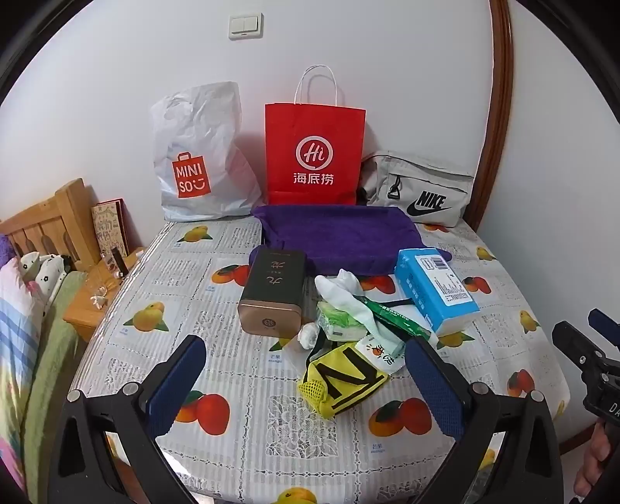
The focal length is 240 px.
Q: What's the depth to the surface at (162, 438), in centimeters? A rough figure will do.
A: 19 cm
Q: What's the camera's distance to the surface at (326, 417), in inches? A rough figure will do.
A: 9 in
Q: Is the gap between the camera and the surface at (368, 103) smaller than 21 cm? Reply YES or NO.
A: NO
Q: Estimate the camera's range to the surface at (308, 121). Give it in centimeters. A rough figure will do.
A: 46 cm
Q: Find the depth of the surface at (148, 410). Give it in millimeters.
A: 54 mm
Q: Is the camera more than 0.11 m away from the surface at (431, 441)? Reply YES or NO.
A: YES
